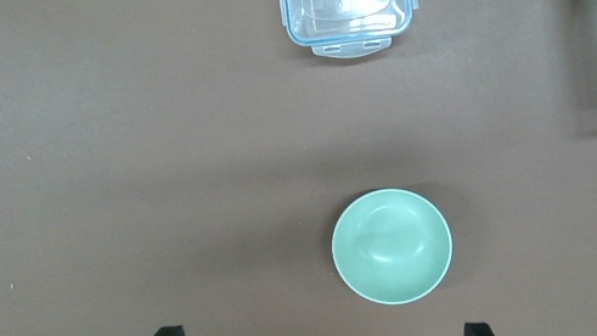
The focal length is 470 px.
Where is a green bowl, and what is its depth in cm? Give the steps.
Pixel: (390, 238)
Edges: (332, 246), (451, 246)
Apparent size = 451 - 332 = 119 px
Physical size: about 13.7 cm
Distance = focal length * physical size / apparent size = 470 * 13.7 / 119 = 54.1 cm
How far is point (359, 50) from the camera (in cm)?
50.5
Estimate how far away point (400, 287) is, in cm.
55.8
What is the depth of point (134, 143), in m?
0.591
